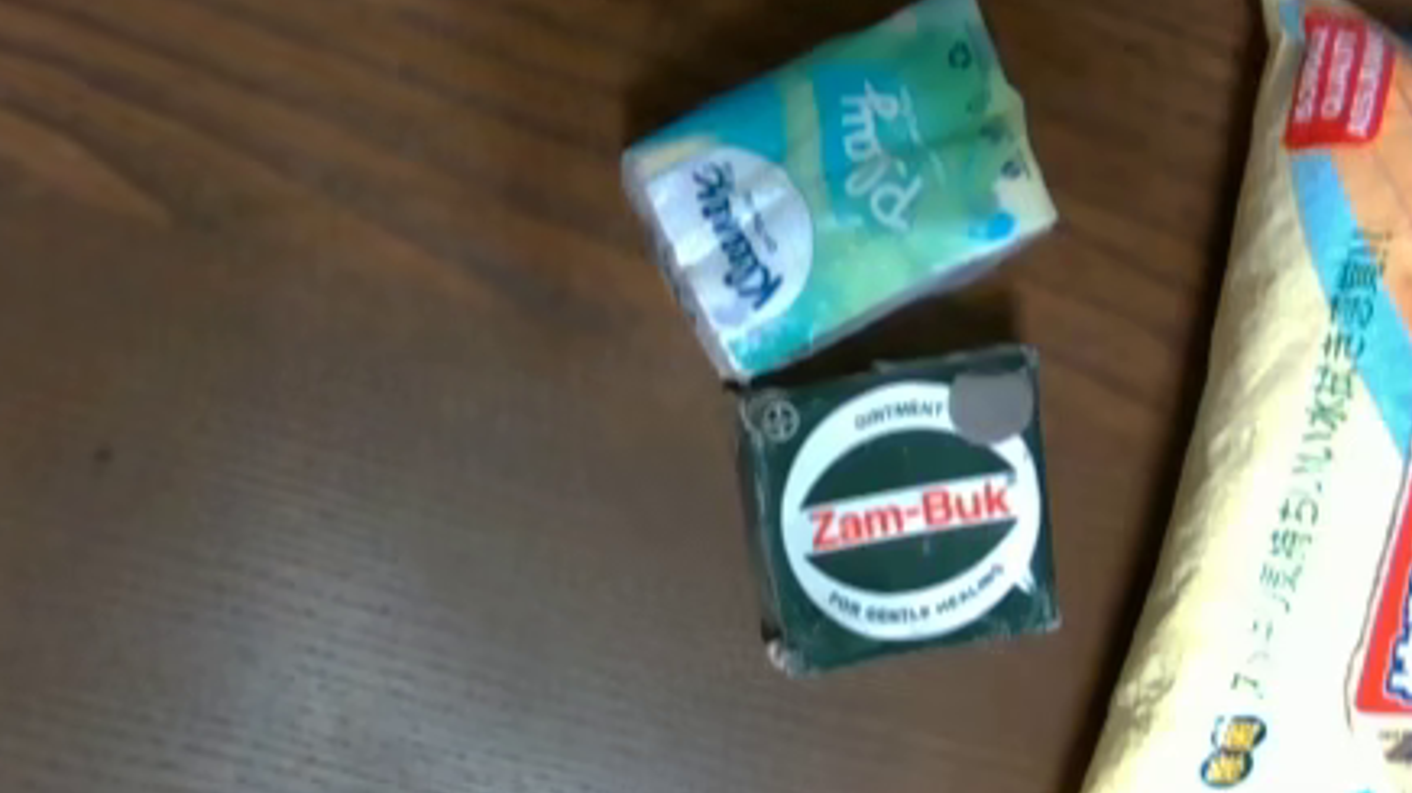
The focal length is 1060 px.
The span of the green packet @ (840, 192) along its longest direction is 77 mm.
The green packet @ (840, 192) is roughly 51 mm across.
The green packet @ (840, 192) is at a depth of 203 mm.
